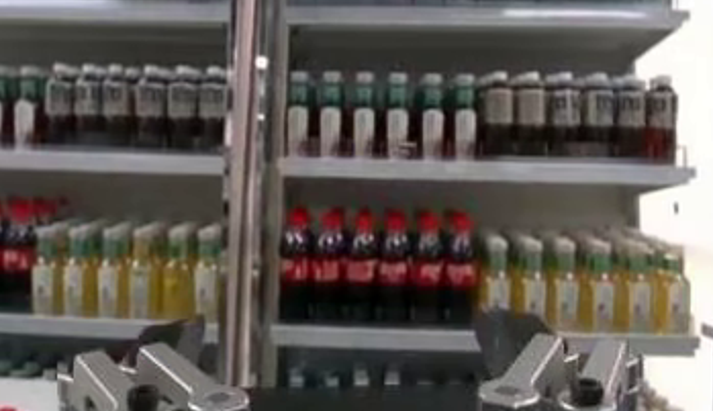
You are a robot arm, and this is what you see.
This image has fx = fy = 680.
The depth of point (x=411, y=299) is 1.4m.
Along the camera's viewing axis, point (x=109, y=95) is 1.5m out.
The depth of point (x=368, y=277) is 1.4m.
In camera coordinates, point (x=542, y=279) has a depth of 1.4m.
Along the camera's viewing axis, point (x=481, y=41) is 1.6m out.
